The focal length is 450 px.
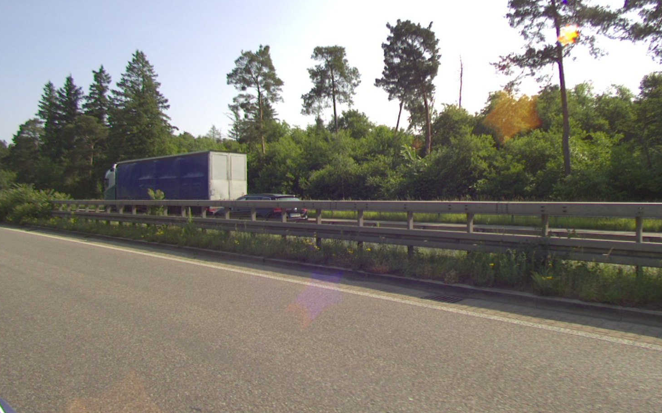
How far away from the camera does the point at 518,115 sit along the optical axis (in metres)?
44.1

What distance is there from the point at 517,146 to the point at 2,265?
3415 centimetres

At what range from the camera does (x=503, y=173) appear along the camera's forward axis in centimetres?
3725

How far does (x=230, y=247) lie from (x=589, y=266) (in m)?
7.97

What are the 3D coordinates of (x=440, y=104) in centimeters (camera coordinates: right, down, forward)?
(1240, -1124, 4994)

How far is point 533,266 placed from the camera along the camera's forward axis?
21.0ft

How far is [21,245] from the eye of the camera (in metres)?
15.3

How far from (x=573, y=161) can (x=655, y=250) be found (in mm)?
29563

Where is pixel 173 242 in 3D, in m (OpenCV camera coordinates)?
(-4.51, 1.01, 13.38)

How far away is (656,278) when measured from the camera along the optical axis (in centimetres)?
538

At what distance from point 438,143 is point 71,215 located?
38439 millimetres

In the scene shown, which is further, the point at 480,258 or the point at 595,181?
the point at 595,181

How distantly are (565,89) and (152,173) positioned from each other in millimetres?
29773

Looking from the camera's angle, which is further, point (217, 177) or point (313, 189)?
point (313, 189)

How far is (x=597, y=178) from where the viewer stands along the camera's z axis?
28.1 meters

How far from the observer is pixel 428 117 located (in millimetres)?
42787

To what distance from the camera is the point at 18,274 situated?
933 centimetres

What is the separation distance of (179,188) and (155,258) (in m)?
18.2

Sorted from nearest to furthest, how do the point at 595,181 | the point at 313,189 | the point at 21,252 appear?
the point at 21,252 → the point at 595,181 → the point at 313,189

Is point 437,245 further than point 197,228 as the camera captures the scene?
No

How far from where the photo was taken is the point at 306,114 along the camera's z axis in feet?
157

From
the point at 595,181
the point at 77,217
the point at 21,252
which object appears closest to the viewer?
the point at 21,252

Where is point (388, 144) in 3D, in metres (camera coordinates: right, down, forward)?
(6.80, -7.07, 52.30)
